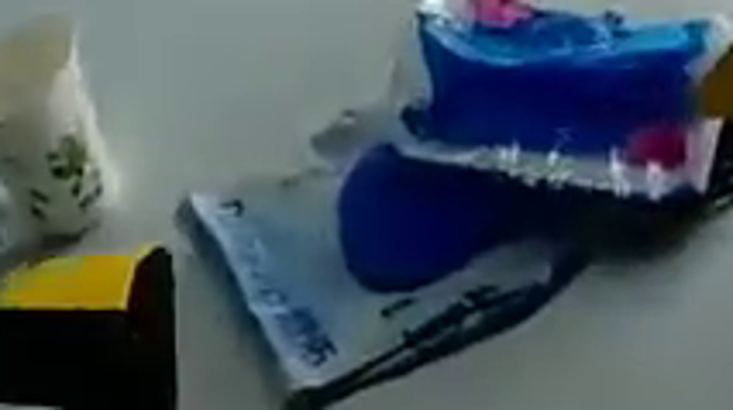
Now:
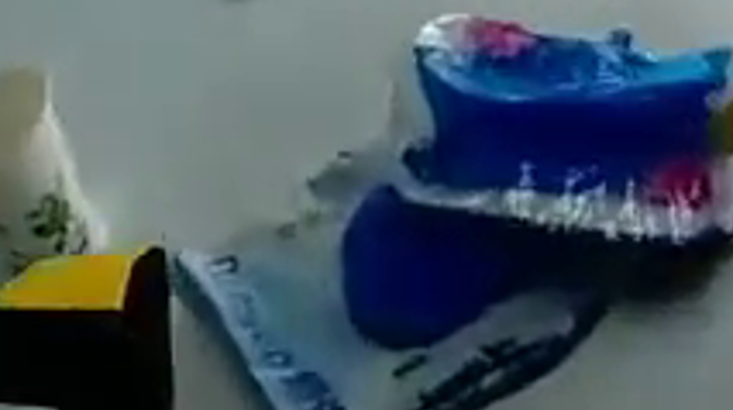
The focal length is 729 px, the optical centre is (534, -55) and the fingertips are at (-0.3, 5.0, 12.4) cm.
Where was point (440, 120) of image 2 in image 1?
[437, 82]
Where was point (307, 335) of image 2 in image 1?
[303, 277]
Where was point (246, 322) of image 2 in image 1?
[247, 260]
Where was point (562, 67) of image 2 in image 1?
[554, 35]
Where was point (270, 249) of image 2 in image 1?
[273, 199]
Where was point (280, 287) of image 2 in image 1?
[281, 235]
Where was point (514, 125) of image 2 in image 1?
[506, 88]
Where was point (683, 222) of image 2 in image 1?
[659, 181]
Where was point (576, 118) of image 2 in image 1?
[564, 83]
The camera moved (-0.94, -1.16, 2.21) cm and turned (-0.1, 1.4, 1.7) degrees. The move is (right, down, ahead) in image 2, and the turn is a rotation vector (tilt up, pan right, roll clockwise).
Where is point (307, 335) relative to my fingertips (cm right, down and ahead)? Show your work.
In image 1: (303, 277)
Lens distortion: too large to triangulate
Depth ≈ 23.8 cm
Right of the camera ≈ -8.6 cm
Down from the camera ≈ 14.8 cm
Offset = (right, down, depth) - fingertips = (-8.6, 14.8, 23.8) - (-0.3, 5.0, 12.4) = (-8.3, 9.8, 11.4) cm
Between the fingers? no
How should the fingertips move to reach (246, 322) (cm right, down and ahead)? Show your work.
In image 1: (247, 260)
Lens distortion: too large to triangulate
Depth ≈ 23.0 cm
Right of the camera ≈ -10.8 cm
Down from the camera ≈ 14.0 cm
Offset = (right, down, depth) - fingertips = (-10.8, 14.0, 23.0) - (-0.3, 5.0, 12.4) = (-10.5, 9.0, 10.6) cm
Between the fingers? no
